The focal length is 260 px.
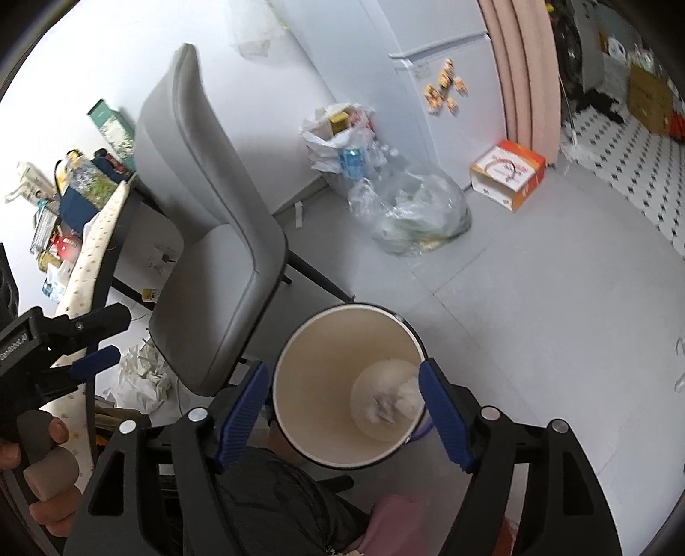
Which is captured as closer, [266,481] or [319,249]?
[266,481]

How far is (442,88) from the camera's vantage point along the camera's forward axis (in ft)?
1.775

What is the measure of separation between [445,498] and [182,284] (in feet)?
3.004

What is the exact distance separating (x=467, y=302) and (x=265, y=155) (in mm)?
996

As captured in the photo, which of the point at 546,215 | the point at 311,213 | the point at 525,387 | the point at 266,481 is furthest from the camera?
the point at 311,213

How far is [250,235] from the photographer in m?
0.455

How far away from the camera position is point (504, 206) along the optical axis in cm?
79.3

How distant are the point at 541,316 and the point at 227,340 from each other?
801mm

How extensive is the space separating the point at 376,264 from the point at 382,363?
0.450 meters

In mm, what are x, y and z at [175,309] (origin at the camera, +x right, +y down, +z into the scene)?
(-438, 43, 589)

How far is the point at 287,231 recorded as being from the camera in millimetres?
1231

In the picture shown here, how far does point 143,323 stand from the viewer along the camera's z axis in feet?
3.772

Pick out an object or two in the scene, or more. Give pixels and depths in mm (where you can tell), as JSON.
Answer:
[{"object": "fridge", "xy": [445, 56]}, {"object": "bin", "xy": [349, 387], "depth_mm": 564}, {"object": "chair", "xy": [223, 265], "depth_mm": 562}, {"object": "table", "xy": [92, 240]}, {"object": "orange box", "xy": [510, 173], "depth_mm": 712}]

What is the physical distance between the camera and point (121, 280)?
0.955m

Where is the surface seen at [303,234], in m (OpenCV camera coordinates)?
(-0.177, -0.269, 1.169)

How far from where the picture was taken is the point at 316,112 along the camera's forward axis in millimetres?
902

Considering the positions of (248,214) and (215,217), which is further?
(215,217)

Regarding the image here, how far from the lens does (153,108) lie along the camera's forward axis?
0.413 m
